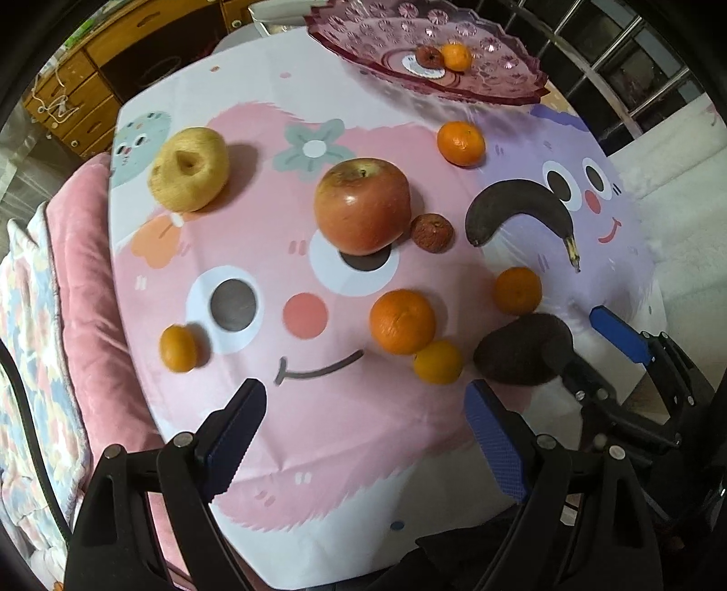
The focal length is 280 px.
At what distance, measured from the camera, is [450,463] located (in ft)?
0.66

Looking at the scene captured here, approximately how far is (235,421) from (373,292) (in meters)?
0.14

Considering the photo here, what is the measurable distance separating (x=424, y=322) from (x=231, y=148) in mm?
229

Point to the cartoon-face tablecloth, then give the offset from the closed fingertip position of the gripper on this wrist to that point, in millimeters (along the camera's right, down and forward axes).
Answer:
[345,409], offset (-12, 40, 67)

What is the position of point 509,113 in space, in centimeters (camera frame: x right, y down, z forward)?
(18.0, -23.8, 24.5)

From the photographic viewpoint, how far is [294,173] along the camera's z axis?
0.21m

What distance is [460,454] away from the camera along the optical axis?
7.93 inches

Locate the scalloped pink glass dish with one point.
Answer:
(500, 59)

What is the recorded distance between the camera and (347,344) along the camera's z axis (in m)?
0.20

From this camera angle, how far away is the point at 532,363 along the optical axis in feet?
0.55

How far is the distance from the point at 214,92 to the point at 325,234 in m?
0.25

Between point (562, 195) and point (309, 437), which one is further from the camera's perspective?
point (562, 195)

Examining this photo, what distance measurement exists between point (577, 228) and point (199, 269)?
379mm

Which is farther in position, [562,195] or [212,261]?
[562,195]

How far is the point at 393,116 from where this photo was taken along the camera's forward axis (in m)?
0.23

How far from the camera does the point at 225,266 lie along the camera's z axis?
0.657 ft

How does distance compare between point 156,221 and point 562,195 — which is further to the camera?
point 562,195

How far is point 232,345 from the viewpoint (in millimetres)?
195

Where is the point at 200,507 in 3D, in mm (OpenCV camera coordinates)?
(-38, 47, 45)
